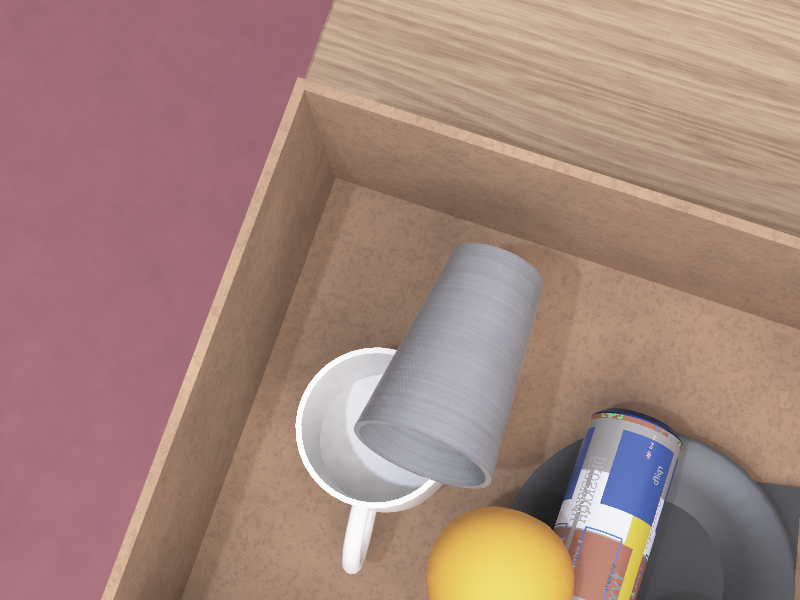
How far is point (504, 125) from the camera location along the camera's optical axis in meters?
0.853

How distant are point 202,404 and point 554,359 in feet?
0.767

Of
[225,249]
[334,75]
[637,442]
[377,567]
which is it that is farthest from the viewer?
[225,249]

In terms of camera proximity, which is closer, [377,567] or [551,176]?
[551,176]

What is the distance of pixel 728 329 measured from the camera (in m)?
0.820

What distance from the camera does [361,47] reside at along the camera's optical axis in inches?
34.11

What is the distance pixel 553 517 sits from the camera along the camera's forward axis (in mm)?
788

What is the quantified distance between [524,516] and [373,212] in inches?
9.56

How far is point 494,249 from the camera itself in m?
0.694

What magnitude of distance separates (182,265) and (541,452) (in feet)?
3.241

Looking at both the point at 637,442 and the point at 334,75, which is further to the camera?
the point at 334,75

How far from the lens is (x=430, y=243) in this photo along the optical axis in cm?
83.9

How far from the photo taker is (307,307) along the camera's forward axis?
2.740 ft

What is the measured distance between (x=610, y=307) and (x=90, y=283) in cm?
103.8

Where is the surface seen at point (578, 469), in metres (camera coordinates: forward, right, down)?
(0.747, 0.098, 0.093)

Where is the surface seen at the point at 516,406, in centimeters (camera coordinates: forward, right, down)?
(81.8, 7.0, 6.4)

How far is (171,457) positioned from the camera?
0.665 metres

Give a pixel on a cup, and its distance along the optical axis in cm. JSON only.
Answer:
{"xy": [456, 370], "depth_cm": 66.0}
